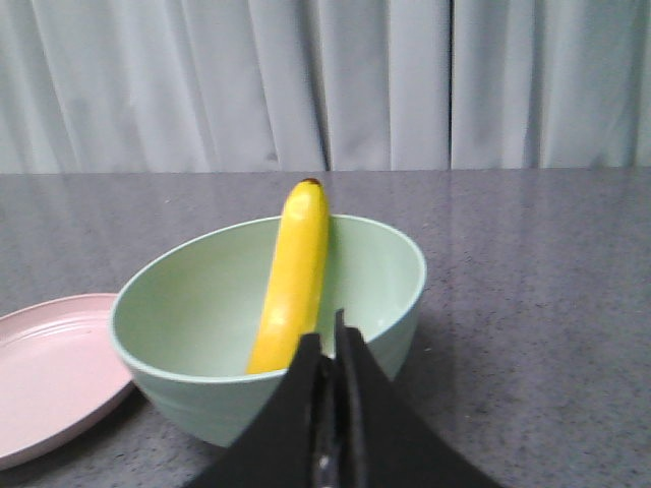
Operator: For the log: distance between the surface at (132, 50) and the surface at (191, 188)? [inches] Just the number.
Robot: 9.9
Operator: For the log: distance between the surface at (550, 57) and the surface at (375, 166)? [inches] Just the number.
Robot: 11.2
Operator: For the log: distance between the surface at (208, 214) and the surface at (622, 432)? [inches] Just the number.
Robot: 21.9
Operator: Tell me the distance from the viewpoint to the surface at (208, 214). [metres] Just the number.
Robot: 0.715
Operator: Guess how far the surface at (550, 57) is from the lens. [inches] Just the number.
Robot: 26.0
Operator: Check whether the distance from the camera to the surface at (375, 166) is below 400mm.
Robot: nope
